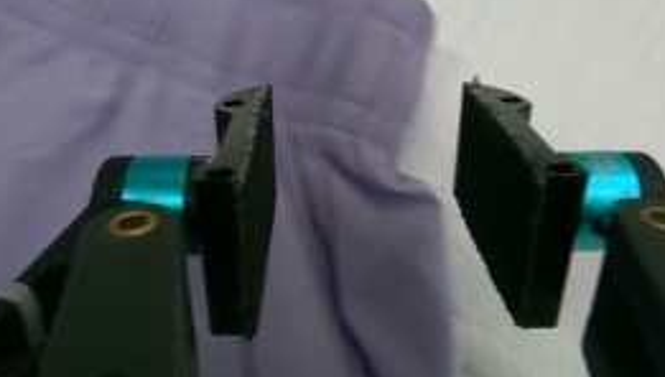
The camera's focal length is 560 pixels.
What's the camera depth reading for the spot at (314, 261)? [mm] Answer in a sentence.
Answer:
Its depth is about 113 mm.
Camera distance of the spot at (118, 243)? [mm] Tell me briefly.
Answer:
Approximately 69 mm.
How much farther off is the spot at (95, 149) than the spot at (480, 210)? [mm] Answer in a sentence.
Answer:
It's 28 mm farther away.
How far apart are the spot at (243, 72) and the spot at (29, 291) in real space, point to point? [mm] Answer in a sentence.
Answer:
That's roughly 83 mm.
Q: distance between the spot at (498, 182) and the spot at (480, 210)? [mm] Tell me briefly.
Answer:
Straight line: 10 mm.
Going by depth from the camera, is the spot at (498, 182) the nearer one relative to the spot at (243, 72)?
Answer:
yes
